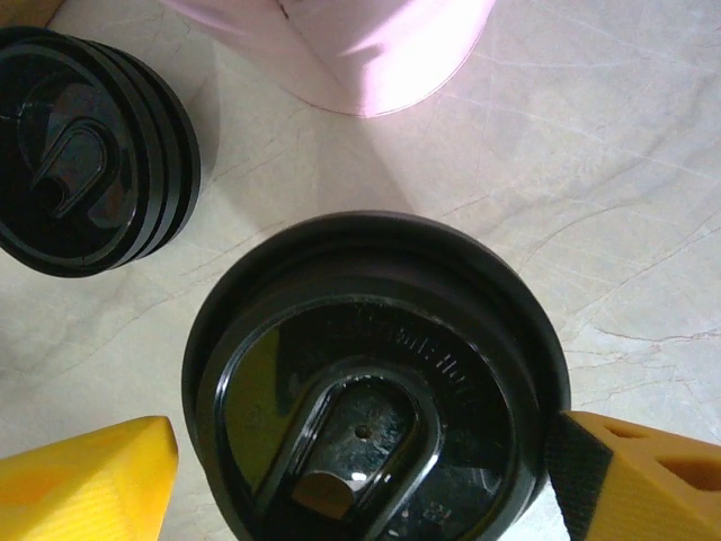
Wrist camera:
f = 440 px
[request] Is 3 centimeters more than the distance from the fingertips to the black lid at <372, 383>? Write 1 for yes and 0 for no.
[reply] 1
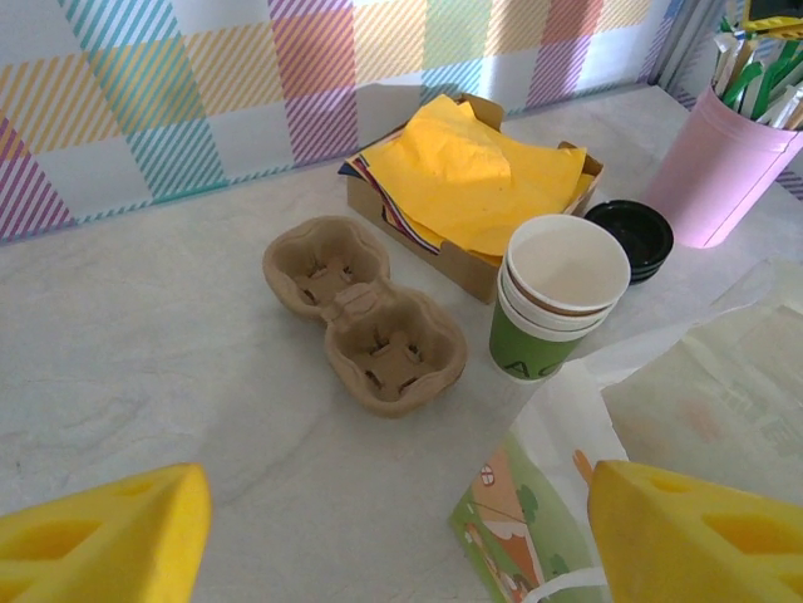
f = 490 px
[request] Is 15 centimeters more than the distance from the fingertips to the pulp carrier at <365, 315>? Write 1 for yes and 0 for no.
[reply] 0
